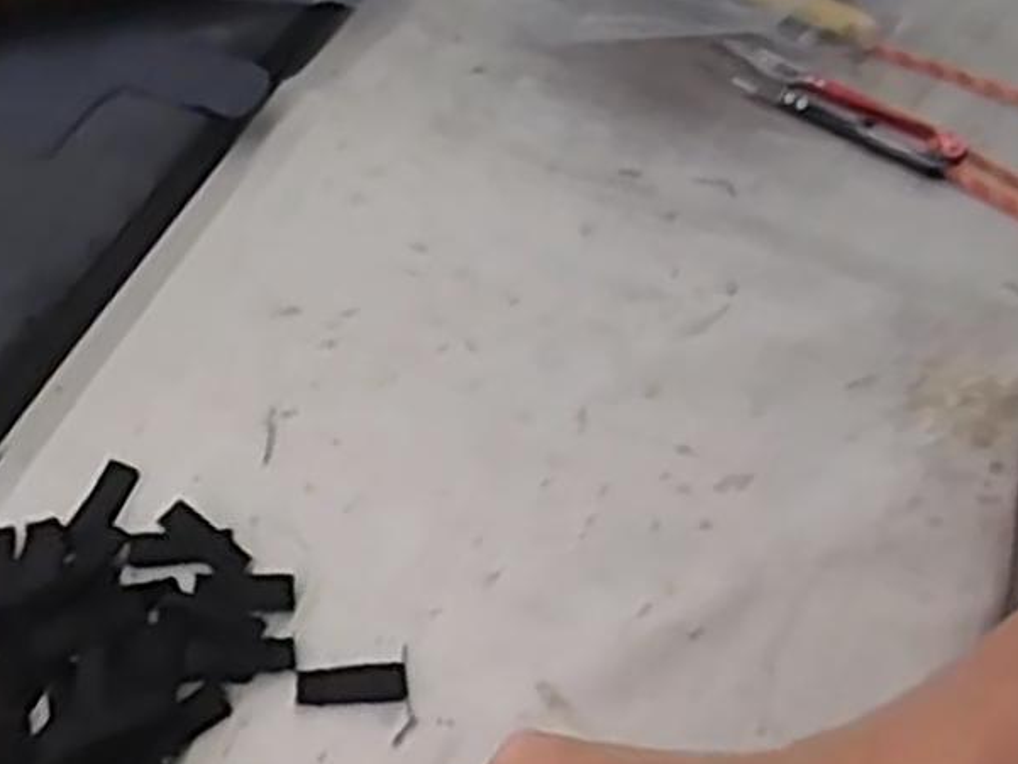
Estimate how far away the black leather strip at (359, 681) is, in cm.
36.7
